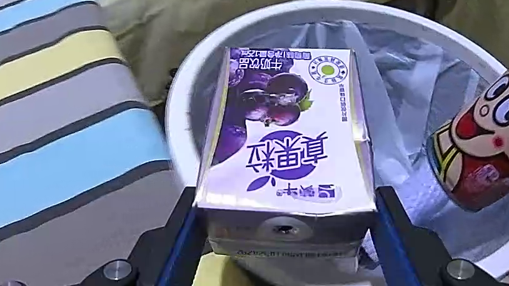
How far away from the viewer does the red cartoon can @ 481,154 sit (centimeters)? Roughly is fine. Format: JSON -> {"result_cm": 15}
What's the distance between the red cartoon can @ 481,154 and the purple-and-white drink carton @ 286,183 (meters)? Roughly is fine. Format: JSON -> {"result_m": 0.10}
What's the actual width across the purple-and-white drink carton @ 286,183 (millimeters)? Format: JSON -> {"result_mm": 50}
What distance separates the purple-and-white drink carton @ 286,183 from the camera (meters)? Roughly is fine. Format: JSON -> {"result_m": 0.10}
